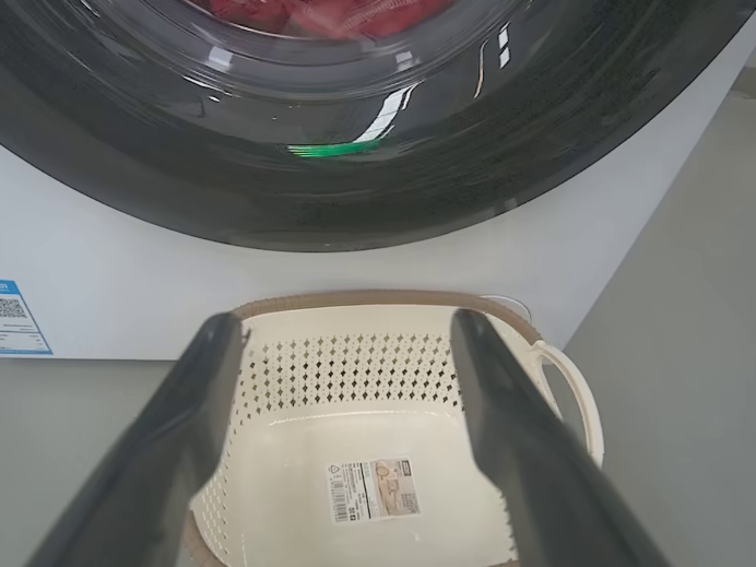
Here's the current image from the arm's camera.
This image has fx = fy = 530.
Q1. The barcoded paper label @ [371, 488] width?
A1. 5.1 centimeters

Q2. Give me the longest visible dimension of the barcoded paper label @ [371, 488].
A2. 8.0 centimeters

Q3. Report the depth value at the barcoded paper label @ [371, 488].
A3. 49.6 centimeters

